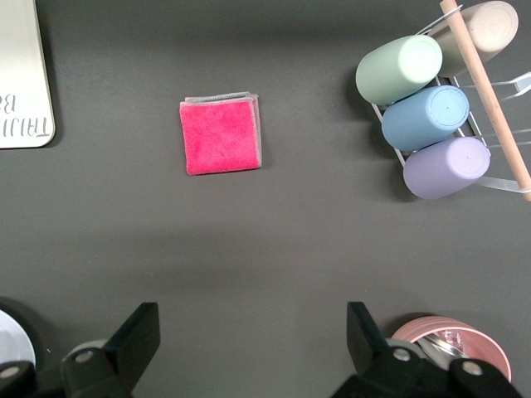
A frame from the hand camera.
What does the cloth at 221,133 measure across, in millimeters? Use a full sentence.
The cloth at 221,133 measures 123 mm across.
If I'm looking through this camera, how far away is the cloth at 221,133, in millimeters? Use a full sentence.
The camera sees the cloth at 221,133 at a depth of 506 mm.
